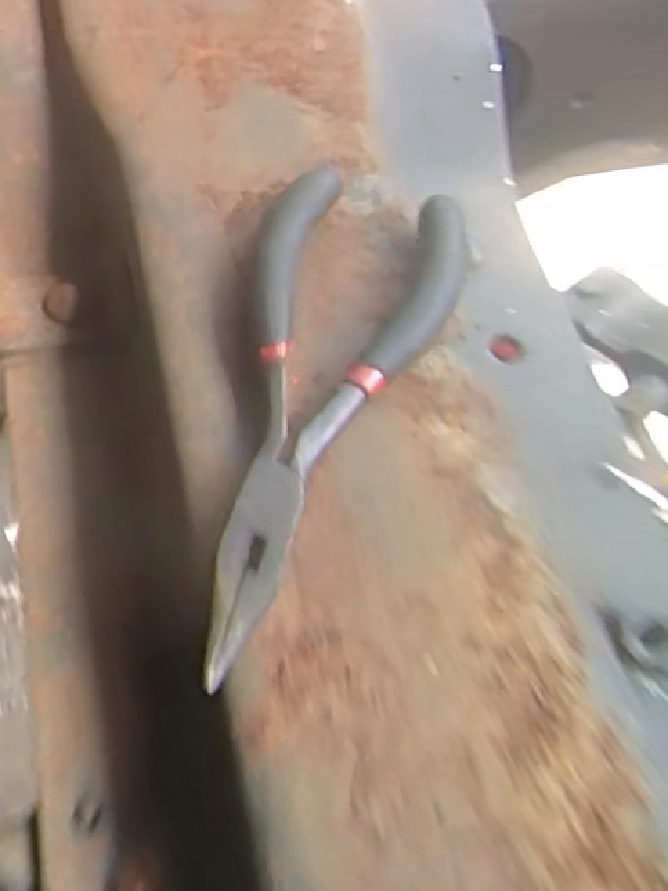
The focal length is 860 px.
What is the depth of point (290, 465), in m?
0.176
